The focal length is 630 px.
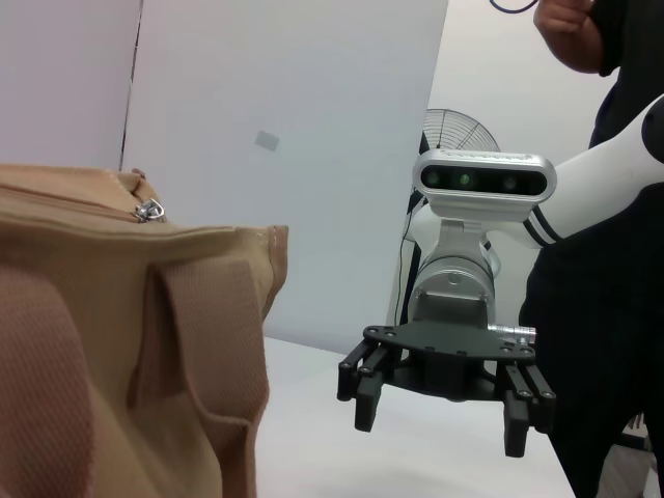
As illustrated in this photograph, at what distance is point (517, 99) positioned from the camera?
7.154 feet

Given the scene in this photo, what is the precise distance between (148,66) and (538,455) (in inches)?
29.55

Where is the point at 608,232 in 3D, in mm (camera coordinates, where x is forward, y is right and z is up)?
(1002, 445, 30)

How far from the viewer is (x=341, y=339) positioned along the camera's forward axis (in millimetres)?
970

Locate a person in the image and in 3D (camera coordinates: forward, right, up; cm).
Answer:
[603, 259], at (101.2, 44.1, -1.3)

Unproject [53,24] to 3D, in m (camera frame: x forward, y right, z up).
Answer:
(0.748, -0.318, 0.267)

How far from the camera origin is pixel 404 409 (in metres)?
0.771

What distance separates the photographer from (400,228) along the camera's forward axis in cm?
93.6

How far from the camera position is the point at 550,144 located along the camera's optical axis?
2.186 meters

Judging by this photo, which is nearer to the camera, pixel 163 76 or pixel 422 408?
pixel 422 408

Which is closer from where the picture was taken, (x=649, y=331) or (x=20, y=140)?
(x=20, y=140)

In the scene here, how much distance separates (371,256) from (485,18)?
1.527 meters

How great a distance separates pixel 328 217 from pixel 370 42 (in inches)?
10.17

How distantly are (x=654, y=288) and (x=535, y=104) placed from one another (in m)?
1.334

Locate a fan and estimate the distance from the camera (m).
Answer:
(457, 129), 2.171 m

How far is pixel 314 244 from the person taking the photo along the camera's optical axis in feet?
3.136

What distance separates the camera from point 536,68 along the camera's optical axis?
7.080ft

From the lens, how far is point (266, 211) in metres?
0.959

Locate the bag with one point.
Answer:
(105, 341)

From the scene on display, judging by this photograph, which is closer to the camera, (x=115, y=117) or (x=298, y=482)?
(x=298, y=482)
